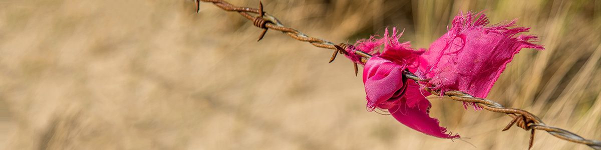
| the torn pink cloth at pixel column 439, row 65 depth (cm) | 63.4 |
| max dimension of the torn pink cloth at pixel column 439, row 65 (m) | 0.135 |
